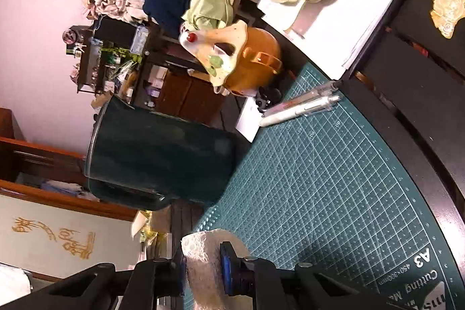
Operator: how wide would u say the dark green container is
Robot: Maybe 22.4 cm.
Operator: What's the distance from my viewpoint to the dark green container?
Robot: Roughly 37.5 cm from the viewpoint.
